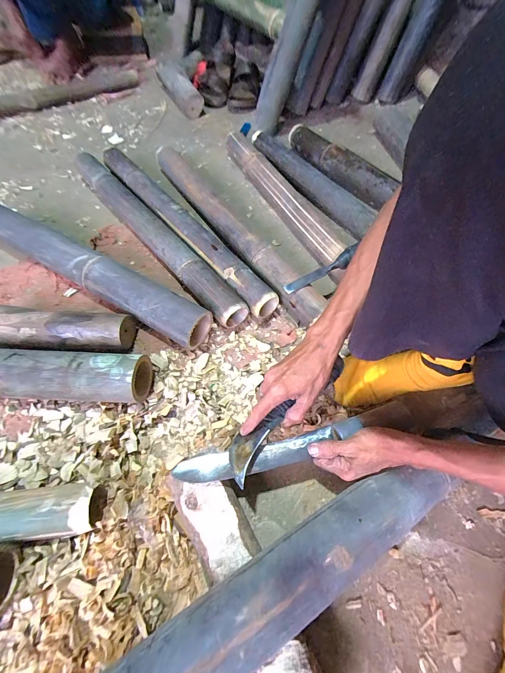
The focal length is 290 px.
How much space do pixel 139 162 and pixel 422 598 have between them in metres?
1.112

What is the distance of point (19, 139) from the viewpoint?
887mm

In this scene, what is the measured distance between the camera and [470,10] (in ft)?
2.687

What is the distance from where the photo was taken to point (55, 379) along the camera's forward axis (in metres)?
0.416

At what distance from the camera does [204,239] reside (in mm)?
588

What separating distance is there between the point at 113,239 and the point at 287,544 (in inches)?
25.58

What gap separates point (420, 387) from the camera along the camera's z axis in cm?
42.0

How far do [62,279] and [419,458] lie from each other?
26.84 inches

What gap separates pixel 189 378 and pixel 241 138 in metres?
0.681

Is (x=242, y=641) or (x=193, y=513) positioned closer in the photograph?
(x=242, y=641)

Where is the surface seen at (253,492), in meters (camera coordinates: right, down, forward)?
(0.002, 0.229, 0.422)

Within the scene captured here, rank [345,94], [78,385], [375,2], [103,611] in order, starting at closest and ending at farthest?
[103,611] → [78,385] → [375,2] → [345,94]

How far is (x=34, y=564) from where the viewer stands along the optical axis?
346 mm

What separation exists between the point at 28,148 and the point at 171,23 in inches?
37.02

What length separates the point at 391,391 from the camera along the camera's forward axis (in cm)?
45.2

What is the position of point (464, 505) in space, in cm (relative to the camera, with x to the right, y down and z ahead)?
(30.5, 24.4, 41.5)

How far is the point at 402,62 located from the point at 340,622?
4.169 feet

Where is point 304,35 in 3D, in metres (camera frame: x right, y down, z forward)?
(0.122, -0.701, 0.672)

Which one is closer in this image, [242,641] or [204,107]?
[242,641]

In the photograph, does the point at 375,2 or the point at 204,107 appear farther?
the point at 204,107

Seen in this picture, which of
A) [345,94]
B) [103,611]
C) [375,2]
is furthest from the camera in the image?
[345,94]

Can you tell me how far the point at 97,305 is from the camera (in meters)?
0.569

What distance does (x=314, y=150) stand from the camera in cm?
75.5
